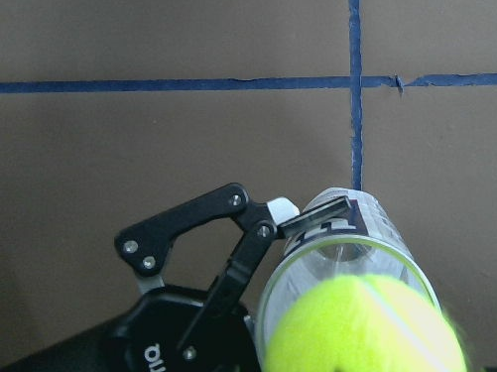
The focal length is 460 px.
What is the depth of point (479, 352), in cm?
38.2
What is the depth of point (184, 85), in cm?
40.6
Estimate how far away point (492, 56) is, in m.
0.39
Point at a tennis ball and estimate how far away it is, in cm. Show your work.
Pixel: (367, 322)
Edge pixels: (279, 323), (447, 323)
Apparent size = 447 - 279 = 168 px
Physical size ≈ 5.2 cm
Distance from the camera = focal length × physical size / apparent size = 460 × 5.2 / 168 = 14.2 cm
